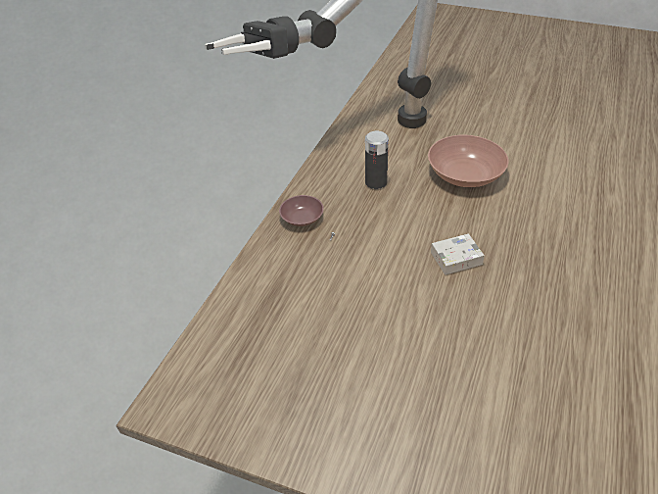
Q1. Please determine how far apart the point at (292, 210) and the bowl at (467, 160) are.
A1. ~0.46m

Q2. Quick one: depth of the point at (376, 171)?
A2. ~1.30m

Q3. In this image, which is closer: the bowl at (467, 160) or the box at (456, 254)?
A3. The box

